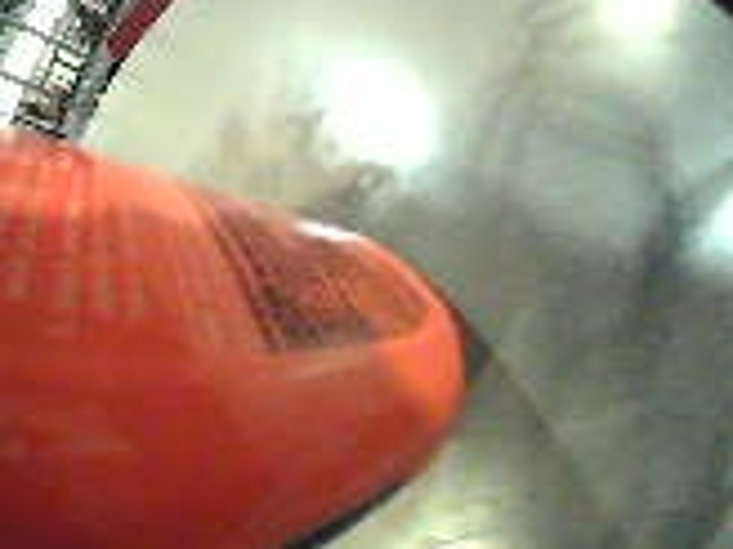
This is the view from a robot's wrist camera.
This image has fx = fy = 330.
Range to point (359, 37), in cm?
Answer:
11.6cm
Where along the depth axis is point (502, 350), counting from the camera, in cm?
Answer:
8.4cm
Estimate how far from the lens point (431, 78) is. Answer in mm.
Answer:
98mm
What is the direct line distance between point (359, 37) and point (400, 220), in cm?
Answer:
8.3cm
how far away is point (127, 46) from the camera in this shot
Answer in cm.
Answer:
58.6cm
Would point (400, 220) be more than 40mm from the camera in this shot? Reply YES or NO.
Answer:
YES
